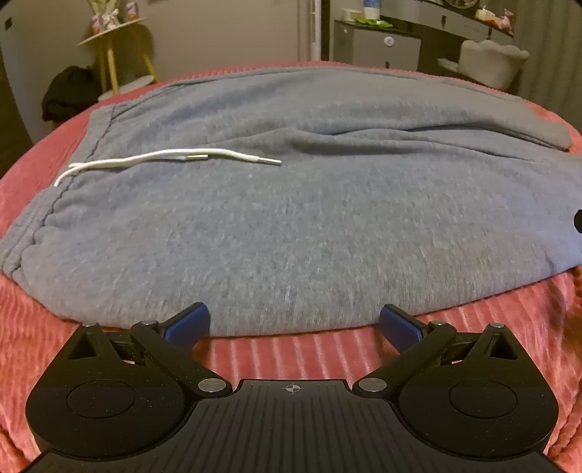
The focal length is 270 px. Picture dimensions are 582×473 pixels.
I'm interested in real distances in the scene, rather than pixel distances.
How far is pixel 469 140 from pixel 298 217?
281 mm

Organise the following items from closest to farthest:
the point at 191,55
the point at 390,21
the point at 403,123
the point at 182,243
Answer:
the point at 182,243 < the point at 403,123 < the point at 390,21 < the point at 191,55

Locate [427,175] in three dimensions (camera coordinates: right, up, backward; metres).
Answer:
(0.134, 0.060, -0.233)

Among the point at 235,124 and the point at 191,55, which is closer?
the point at 235,124

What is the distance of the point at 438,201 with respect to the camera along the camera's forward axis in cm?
21.0

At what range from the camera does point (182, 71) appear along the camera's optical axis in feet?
5.029

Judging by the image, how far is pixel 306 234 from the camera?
0.190m

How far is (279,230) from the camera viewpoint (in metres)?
0.192

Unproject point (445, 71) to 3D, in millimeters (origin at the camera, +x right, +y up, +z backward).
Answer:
(1003, 1068, -1289)

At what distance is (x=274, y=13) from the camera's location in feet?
4.366

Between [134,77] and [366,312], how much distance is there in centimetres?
204.9

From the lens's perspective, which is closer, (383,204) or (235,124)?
(383,204)

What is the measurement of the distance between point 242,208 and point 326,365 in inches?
5.03

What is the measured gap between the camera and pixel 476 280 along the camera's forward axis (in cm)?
16.2

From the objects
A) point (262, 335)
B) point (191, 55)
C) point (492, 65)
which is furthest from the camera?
point (191, 55)

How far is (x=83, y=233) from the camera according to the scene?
195 mm

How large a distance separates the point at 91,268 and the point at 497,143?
497 mm

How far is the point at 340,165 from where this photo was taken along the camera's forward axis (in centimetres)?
24.0

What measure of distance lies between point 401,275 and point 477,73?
167.7 centimetres

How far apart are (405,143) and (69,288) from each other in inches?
13.26

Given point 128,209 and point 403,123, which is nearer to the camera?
point 128,209

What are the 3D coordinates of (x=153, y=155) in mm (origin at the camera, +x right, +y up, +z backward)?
(-135, 84, -244)

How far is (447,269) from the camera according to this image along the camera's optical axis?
0.167 m
